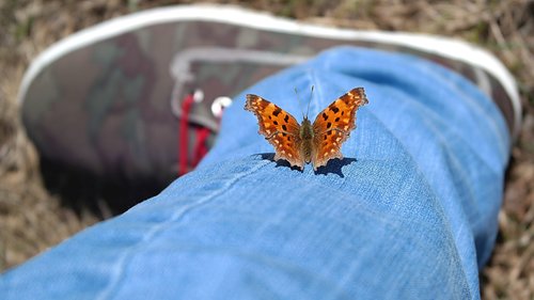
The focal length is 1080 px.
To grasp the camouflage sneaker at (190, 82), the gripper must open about 95 millimeters.
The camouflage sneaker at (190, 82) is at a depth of 656 millimeters.
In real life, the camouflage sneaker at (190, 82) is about 292 millimeters long.
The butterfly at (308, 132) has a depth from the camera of 399 millimeters.
